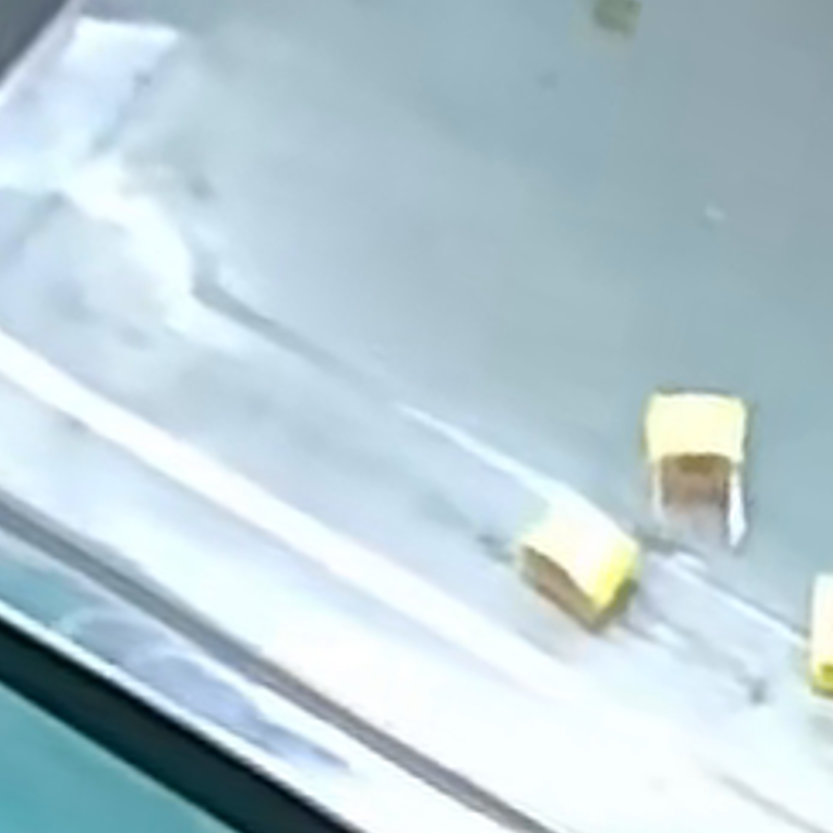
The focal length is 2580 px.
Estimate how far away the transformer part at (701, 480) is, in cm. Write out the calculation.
Endpoints: (731, 395), (732, 551)
Real size ~ 2.6 cm
Size in the image = sqrt((732 - 731)**2 + (551 - 395)**2) = 156 px
Depth = focal length * real size / size in the image = 2580 * 2.6 / 156 = 43.0 cm
